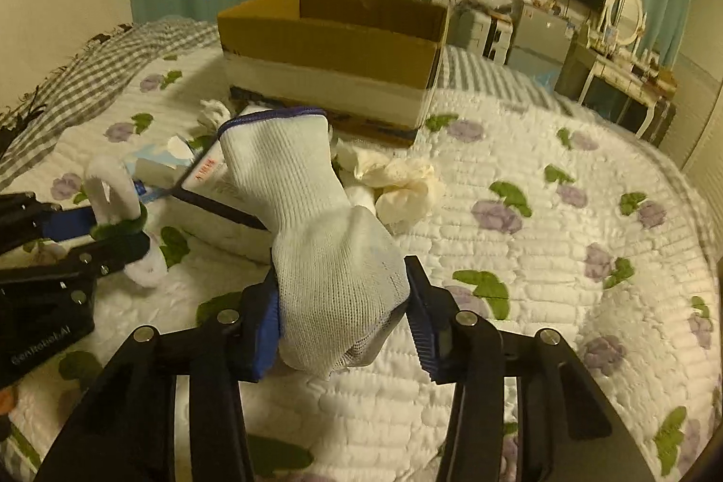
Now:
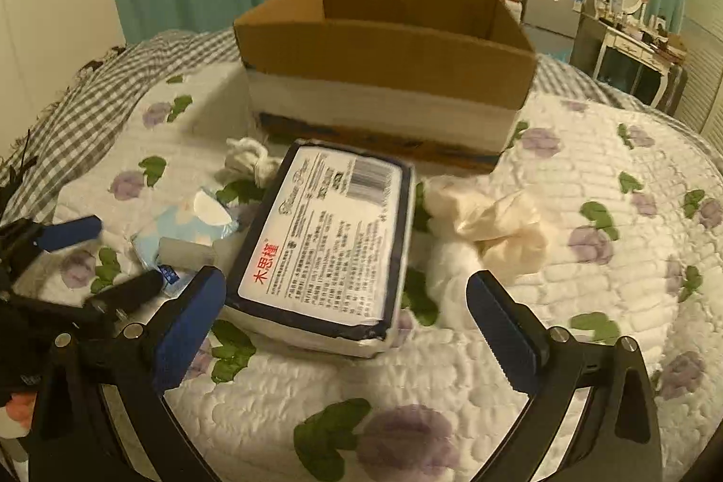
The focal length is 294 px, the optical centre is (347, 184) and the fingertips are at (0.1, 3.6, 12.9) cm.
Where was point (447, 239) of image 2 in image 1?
[349, 184]
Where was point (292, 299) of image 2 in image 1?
[214, 192]
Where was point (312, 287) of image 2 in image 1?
[230, 187]
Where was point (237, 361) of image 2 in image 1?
[173, 258]
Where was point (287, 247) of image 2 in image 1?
[222, 163]
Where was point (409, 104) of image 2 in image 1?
[344, 84]
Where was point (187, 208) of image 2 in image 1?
[162, 144]
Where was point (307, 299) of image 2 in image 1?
[225, 194]
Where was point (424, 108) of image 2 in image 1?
[354, 88]
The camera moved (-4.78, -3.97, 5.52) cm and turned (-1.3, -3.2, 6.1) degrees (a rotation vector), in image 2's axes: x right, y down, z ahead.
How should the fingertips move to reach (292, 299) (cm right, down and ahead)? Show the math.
Same point in image 1: (214, 192)
Lens distortion: small
Corrected for the turn = (214, 192) rotated by (1.3, 3.2, -6.1) degrees = (235, 198)
Parallax in y = 198 - 299 = -101 px
Pixels from centre = 198 - 184 = 14 px
Depth = (focal length · move down - pixels from centre · move ahead) / parallax = (294 · (-3.97) - 14 · 5.52) / (-101) = (-1167.18 - 77.28) / (-101) = -1244.46 / (-101) = 12.3 cm
Right of the camera ≈ -2.5 cm
Down from the camera ≈ 5.2 cm
From the fingertips = (right, down, depth) - fingertips = (-2.5, 5.2, 12.3) - (0.1, 3.6, 12.9) = (-2.6, 1.6, -0.6) cm
Is that point where the fingertips would close? maybe
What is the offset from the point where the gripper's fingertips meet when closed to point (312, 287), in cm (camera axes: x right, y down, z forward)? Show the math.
Same point in image 1: (230, 187)
Lens distortion: small
Corrected for the turn = (230, 187) rotated by (1.3, 3.2, -6.1) degrees = (249, 192)
Parallax in y = 192 - 287 = -95 px
Pixels from centre = 192 - 184 = 8 px
Depth = (focal length · move down - pixels from centre · move ahead) / parallax = (294 · (-3.97) - 8 · 5.52) / (-95) = (-1167.18 - 44.16) / (-95) = -1211.34 / (-95) = 12.8 cm
Right of the camera ≈ -1.6 cm
Down from the camera ≈ 4.7 cm
From the fingertips = (right, down, depth) - fingertips = (-1.6, 4.7, 12.8) - (0.1, 3.6, 12.9) = (-1.7, 1.1, -0.1) cm
Is that point where the fingertips would close? yes
